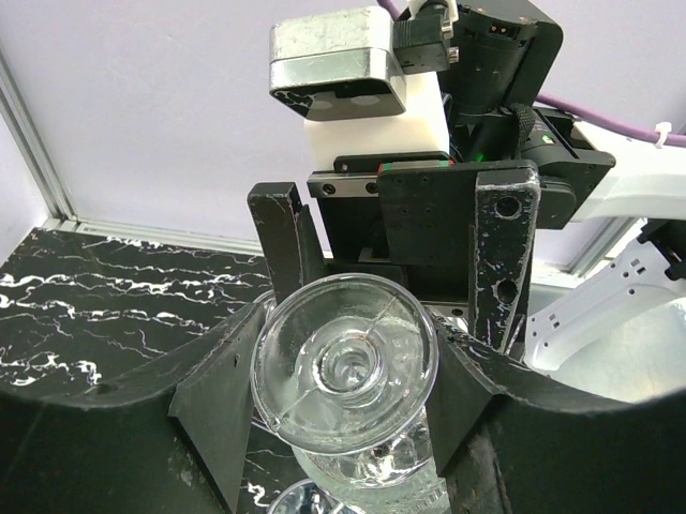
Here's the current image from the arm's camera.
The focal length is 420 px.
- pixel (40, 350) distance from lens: 23.3 inches
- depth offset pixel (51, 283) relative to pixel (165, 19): 4.5 inches
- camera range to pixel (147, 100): 25.0 inches
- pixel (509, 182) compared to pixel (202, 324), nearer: pixel (509, 182)
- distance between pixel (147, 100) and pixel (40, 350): 15.8 inches
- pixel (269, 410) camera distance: 4.6 inches
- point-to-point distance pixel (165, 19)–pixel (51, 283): 17.4 inches
